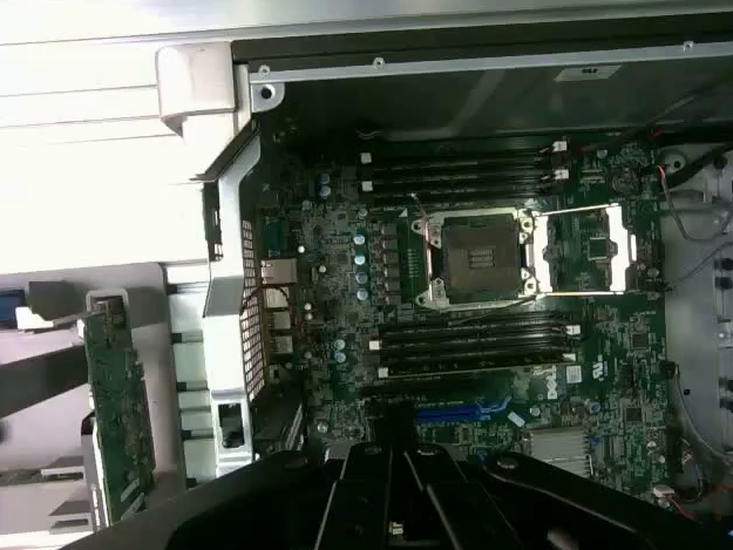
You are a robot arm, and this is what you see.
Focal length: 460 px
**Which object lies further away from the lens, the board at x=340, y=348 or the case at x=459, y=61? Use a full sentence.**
Of the board at x=340, y=348 and the case at x=459, y=61, the camera is farther from the board.

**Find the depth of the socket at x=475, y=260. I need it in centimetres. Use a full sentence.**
The estimated depth of the socket at x=475, y=260 from the camera is 35.2 centimeters.

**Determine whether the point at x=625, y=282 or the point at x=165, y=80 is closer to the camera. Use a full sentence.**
For the point at x=625, y=282 versus the point at x=165, y=80, closer to the camera is the point at x=165, y=80.

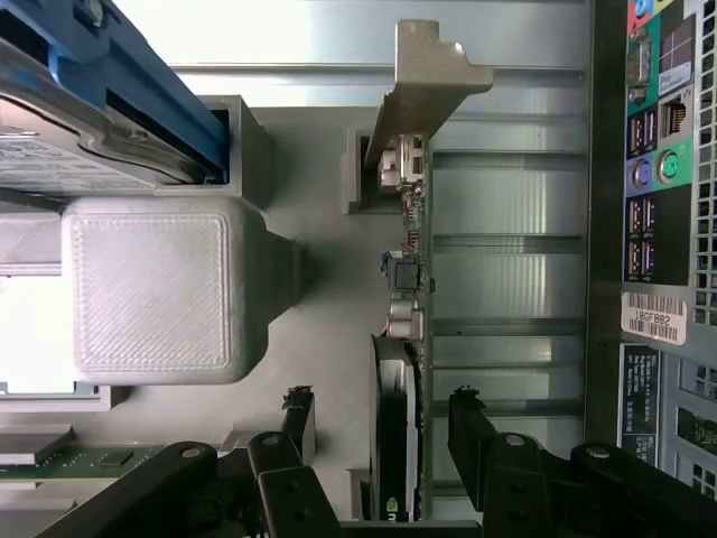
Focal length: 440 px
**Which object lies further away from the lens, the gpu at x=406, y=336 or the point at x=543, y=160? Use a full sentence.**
Of the gpu at x=406, y=336 and the point at x=543, y=160, the camera is farther from the point at x=543, y=160.

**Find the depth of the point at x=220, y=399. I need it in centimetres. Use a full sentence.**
The estimated depth of the point at x=220, y=399 from the camera is 20.6 centimeters.

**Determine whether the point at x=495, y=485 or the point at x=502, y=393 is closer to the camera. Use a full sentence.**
For the point at x=495, y=485 versus the point at x=502, y=393, closer to the camera is the point at x=495, y=485.

